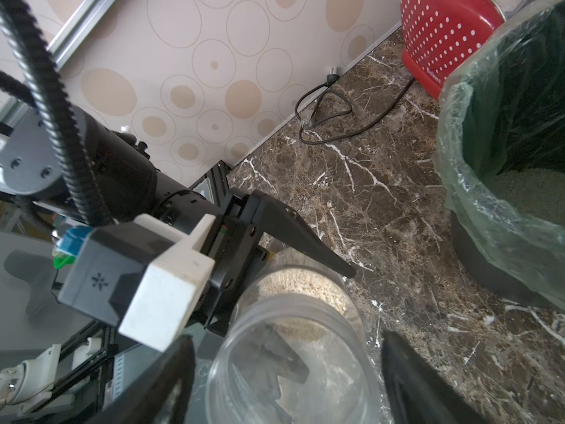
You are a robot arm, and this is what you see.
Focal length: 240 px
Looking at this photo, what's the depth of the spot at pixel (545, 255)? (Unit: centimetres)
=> Roughly 14 cm.
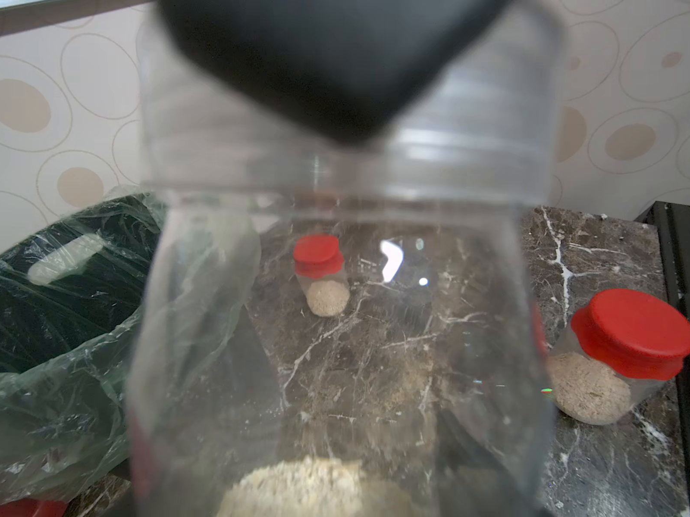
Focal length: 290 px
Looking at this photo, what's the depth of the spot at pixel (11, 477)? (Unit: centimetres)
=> Roughly 16 cm.
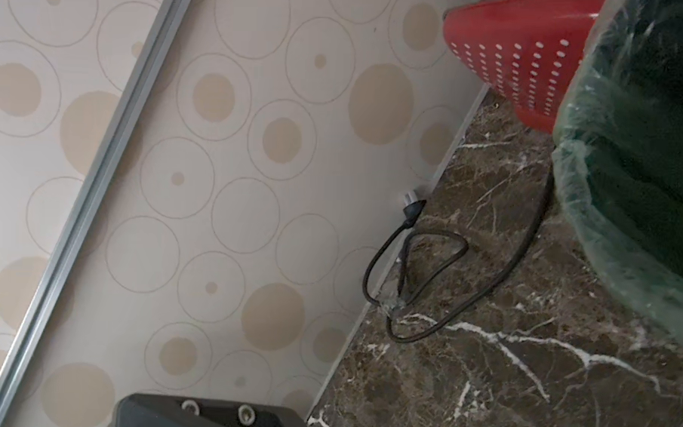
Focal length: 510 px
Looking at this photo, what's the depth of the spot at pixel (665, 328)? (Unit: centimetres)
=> Roughly 20 cm.
